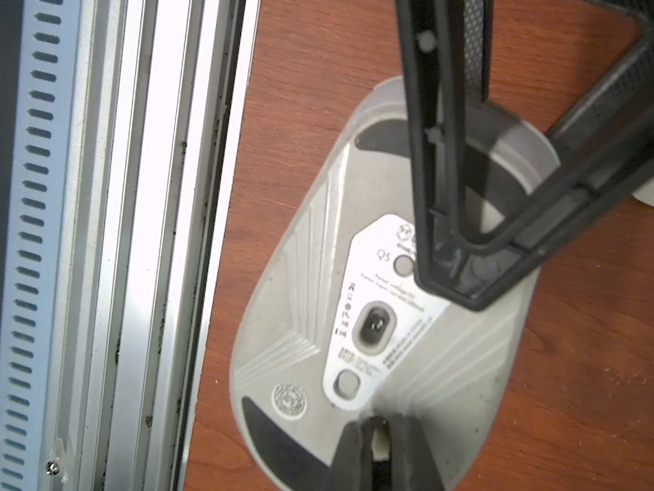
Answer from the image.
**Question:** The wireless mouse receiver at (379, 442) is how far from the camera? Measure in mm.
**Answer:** 95

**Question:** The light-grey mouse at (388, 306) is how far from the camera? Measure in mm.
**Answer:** 94

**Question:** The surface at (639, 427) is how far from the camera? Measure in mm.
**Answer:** 232

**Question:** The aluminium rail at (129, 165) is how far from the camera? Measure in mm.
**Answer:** 283

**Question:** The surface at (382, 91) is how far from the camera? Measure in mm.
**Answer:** 88

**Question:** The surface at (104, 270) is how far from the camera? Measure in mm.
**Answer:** 306

